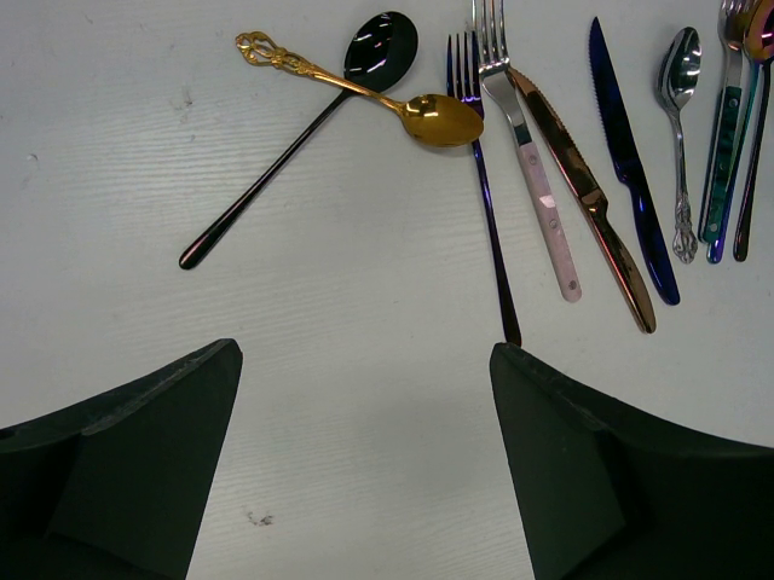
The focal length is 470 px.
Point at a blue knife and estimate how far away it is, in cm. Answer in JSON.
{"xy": [627, 163], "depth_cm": 33.8}
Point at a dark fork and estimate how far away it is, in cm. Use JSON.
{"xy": [463, 87], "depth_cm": 31.3}
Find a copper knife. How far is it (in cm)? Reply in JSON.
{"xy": [593, 202], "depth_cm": 33.4}
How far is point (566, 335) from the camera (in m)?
0.340
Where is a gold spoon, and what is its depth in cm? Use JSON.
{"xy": [437, 120], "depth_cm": 30.0}
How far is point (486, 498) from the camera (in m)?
0.336
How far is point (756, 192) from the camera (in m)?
0.360
